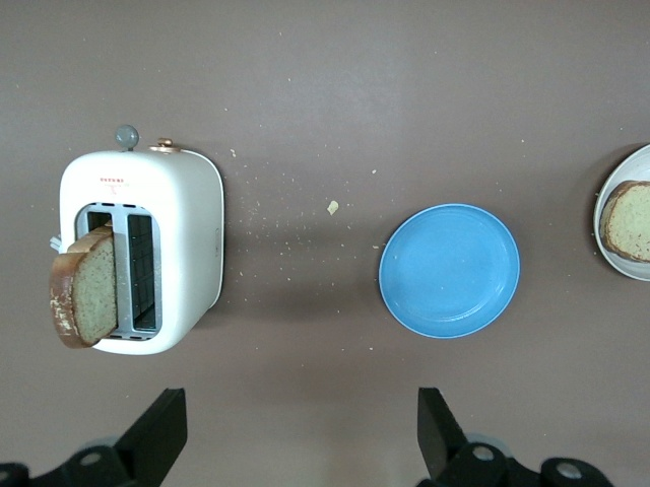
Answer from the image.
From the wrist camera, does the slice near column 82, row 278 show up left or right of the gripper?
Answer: left
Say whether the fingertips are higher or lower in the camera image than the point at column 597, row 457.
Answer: higher
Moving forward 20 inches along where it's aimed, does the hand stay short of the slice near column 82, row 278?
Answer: no
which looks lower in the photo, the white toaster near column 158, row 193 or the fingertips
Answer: the fingertips
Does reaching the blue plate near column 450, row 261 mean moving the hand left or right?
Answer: right
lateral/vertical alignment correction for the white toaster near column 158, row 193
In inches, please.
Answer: left 6.3 inches / up 3.8 inches
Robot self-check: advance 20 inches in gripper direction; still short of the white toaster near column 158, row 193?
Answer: no
